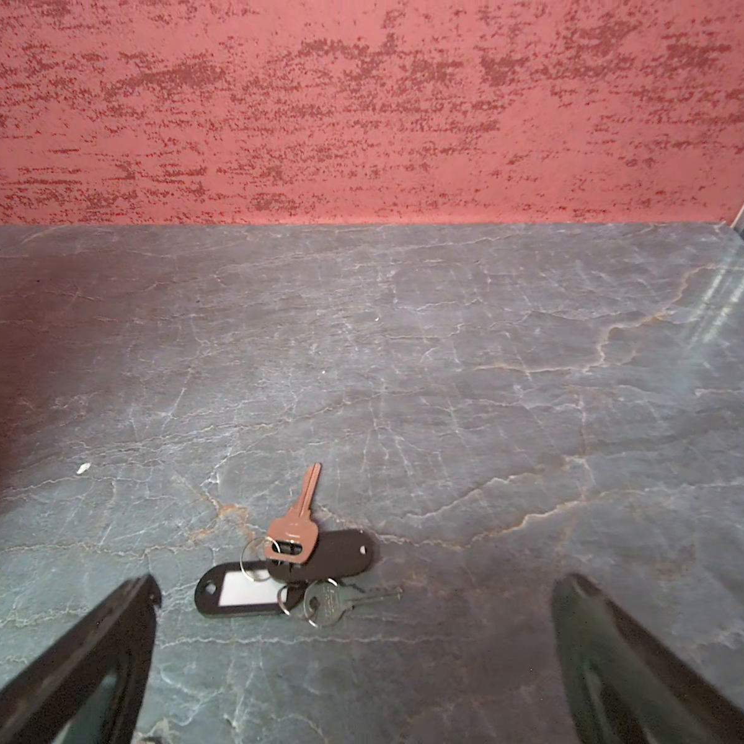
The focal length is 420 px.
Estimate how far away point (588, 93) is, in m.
0.35
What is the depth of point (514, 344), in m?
0.28
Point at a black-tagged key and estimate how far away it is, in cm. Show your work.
Position in the image: (227, 595)
Endpoints: (195, 590), (304, 585)
Apparent size = sqrt((304 - 195)^2 + (590 - 585)^2) = 109 px
Real size: about 4.9 cm
Depth = focal length * real size / apparent size = 420 * 4.9 / 109 = 18.9 cm
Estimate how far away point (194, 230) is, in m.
0.43
